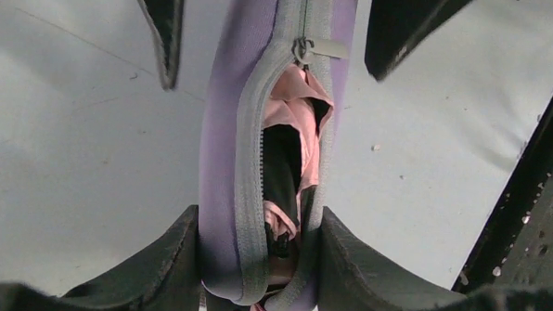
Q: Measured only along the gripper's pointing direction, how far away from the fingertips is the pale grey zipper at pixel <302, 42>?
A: About 0.8 in
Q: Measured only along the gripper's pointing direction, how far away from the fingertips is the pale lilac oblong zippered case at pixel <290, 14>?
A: About 1.0 in
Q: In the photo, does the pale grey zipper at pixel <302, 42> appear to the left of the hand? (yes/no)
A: No
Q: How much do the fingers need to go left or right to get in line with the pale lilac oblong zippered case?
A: Right: 0.3 in
